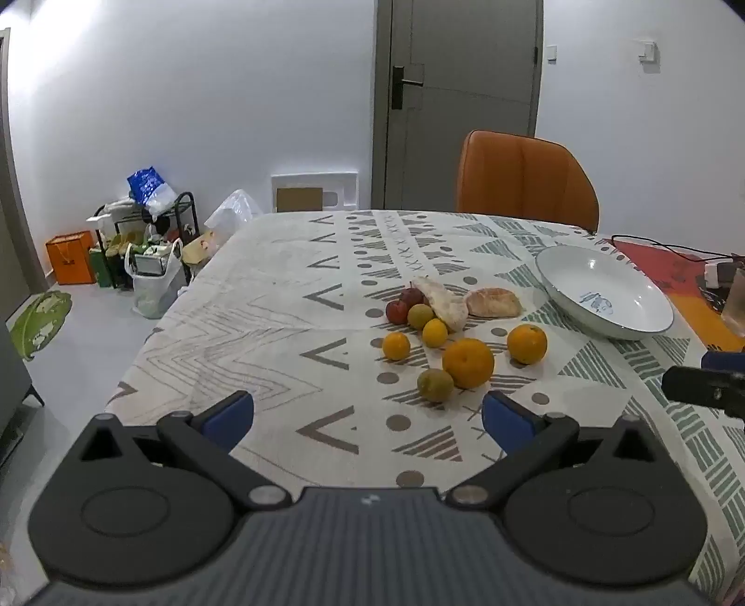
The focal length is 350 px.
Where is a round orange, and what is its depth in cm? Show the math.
Pixel: (466, 361)
Opposite edges: (453, 342), (484, 382)
Size in the image = √((484 - 453)² + (382 - 342)²) = 51 px
Actual size ≈ 4.2 cm
Depth = focal length × actual size / size in the image = 350 × 4.2 / 51 = 28.8 cm
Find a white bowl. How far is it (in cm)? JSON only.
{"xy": [601, 291], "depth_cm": 41.1}
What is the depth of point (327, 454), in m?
0.22
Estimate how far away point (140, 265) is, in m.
1.47
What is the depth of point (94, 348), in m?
1.33
